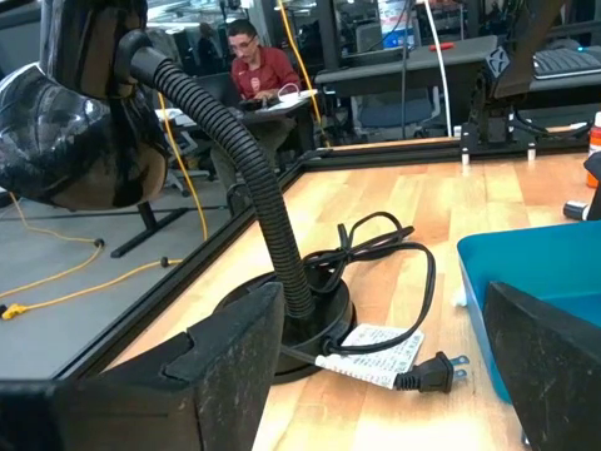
**Question:** To point my fingers straight at the white tag @ (377,367), up or down in my image? Reply in plain English.
**Answer:** Should be down.

**Question:** Does the TCP fall short of the white tag @ (377,367) after 11 centimeters along its heading?
**Answer:** yes

